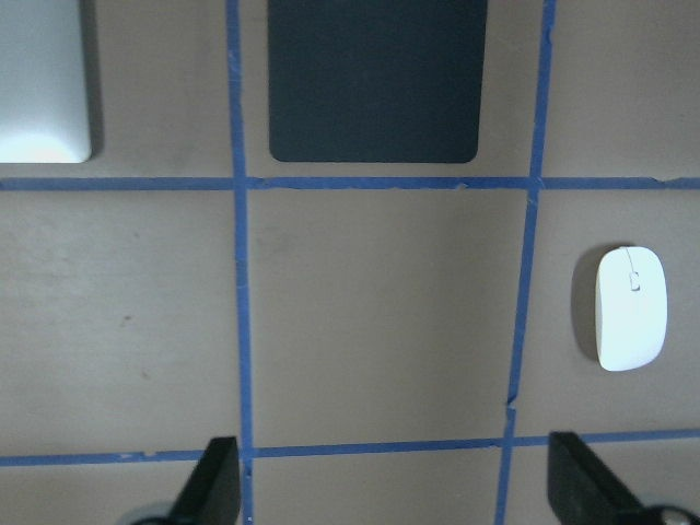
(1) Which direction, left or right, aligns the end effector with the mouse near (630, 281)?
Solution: right
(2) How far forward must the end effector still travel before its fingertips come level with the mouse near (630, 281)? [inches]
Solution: approx. 10.5 inches
